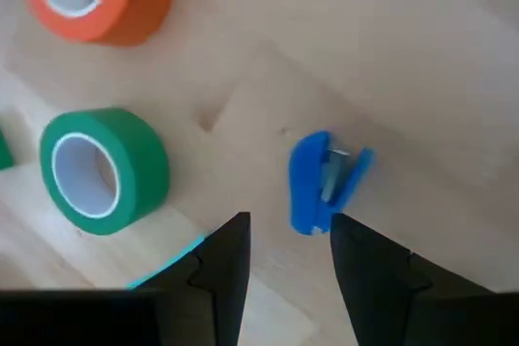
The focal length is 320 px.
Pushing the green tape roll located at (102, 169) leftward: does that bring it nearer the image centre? No.
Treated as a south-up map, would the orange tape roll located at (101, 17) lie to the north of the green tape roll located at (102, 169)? No.
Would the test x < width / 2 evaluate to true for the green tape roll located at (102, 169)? Yes.
